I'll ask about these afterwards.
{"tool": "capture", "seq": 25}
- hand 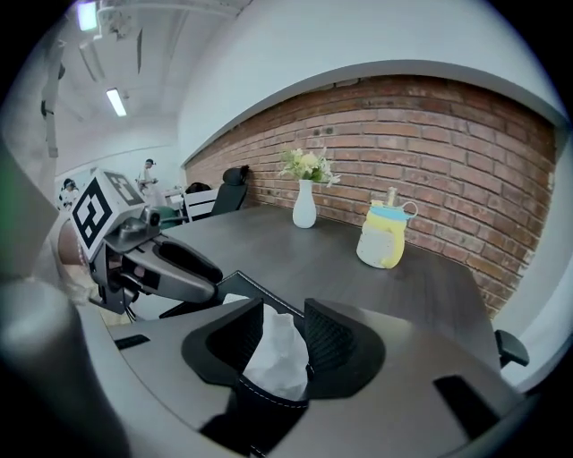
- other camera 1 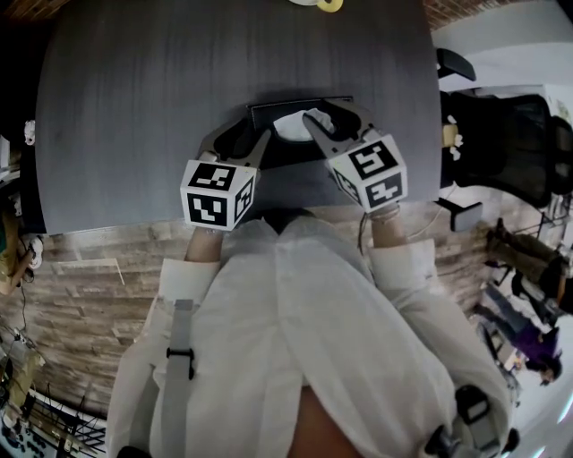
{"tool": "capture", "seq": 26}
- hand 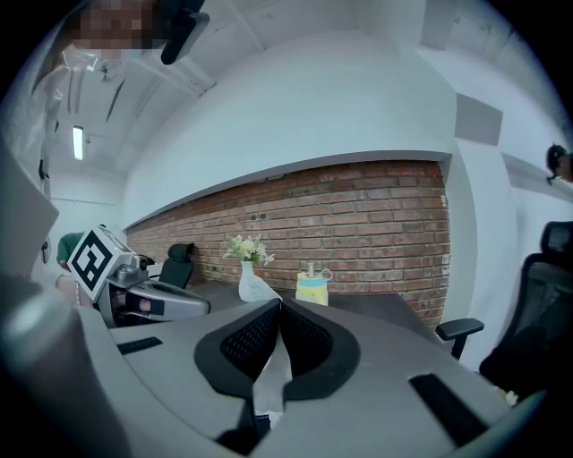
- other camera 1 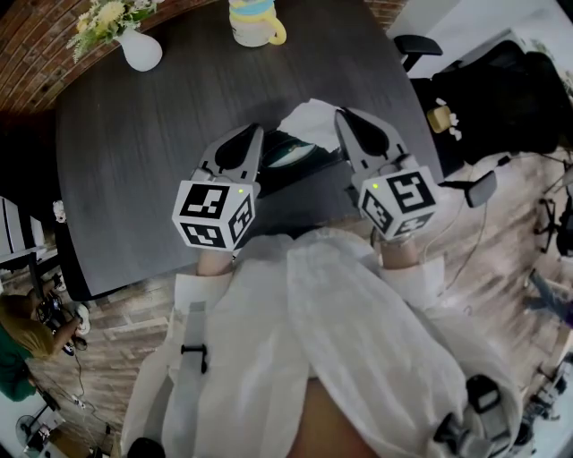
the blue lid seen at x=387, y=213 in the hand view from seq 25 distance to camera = 0.282 m
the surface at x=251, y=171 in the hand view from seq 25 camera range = 1.021 m
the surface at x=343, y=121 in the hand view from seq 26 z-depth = 0.519 m
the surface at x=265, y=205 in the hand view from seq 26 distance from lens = 0.803 m
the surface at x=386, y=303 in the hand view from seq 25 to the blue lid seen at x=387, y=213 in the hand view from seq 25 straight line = 0.208 m
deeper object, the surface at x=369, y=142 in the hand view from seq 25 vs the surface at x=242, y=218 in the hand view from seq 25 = The surface at x=242, y=218 in the hand view from seq 25
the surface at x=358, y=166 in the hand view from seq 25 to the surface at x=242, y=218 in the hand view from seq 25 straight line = 0.614 m
